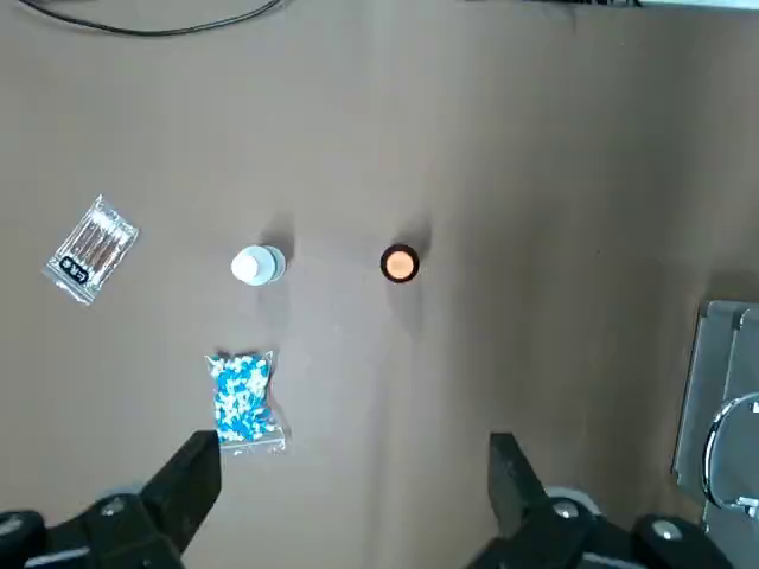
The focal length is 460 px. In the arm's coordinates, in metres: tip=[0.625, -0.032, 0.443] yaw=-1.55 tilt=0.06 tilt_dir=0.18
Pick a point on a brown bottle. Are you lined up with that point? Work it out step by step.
Brown bottle: at (399, 263)
Spot straight below the gripper: (384, 307)
Gap right in the image ≈ 0.018 m
Gap up in the image ≈ 0.058 m
Image right, in the arm's axes = (cos(yaw), sin(yaw)) = (cos(-1.55), sin(-1.55)) = (0.021, -1.000)
Image up, in the arm's axes = (-sin(yaw), cos(yaw)) = (1.000, 0.021)
Move = gap right × image right + gap up × image up = 0.018 × (0.021, -1.000) + 0.058 × (1.000, 0.021) = (0.058, -0.017) m
Target = tip + move = (0.625, -0.032) + (0.058, -0.017) = (0.683, -0.049) m
Length of the move = √(0.058² + (-0.017)²) = 0.060 m
Lined up (within 0.02 m)? 0.060 ≥ 0.02, so no
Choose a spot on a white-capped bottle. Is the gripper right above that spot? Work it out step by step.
White-capped bottle: at (257, 263)
Spot straight below the gripper: (384, 307)
Gap right in the image ≈ -0.138 m
Gap up in the image ≈ 0.058 m
Image right, in the arm's axes = (cos(yaw), sin(yaw)) = (cos(-1.55), sin(-1.55)) = (0.021, -1.000)
Image up, in the arm's axes = (-sin(yaw), cos(yaw)) = (1.000, 0.021)
Move = gap right × image right + gap up × image up = -0.138 × (0.021, -1.000) + 0.058 × (1.000, 0.021) = (0.055, 0.139) m
Target = tip + move = (0.625, -0.032) + (0.055, 0.139) = (0.680, 0.107) m
Length of the move = √(0.055² + 0.139²) = 0.149 m
Lined up (within 0.02 m)? 0.149 ≥ 0.02, so no
